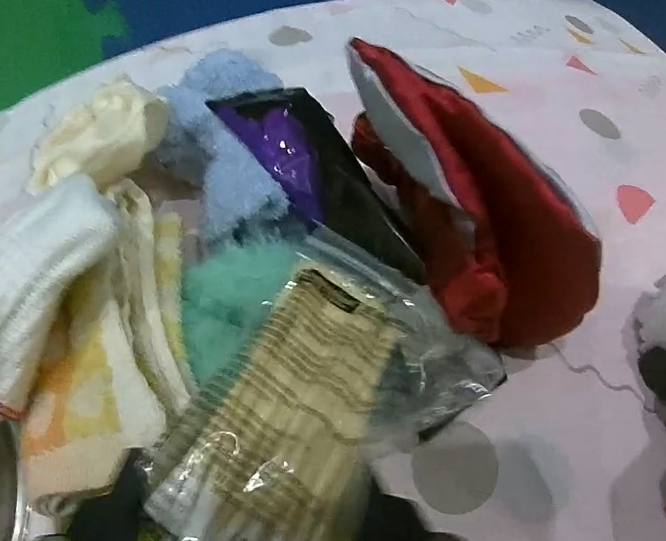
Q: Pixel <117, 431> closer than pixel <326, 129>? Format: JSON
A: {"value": true}
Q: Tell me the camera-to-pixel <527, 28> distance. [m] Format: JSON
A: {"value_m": 0.343}
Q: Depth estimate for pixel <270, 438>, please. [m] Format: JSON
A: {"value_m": 0.097}
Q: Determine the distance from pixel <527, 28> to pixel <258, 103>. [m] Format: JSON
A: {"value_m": 0.309}
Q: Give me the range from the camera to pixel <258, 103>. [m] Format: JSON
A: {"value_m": 0.178}
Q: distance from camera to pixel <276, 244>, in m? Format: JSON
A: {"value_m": 0.161}
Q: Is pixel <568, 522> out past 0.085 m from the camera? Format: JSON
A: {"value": true}
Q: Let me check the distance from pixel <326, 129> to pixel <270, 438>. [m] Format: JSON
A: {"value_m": 0.119}
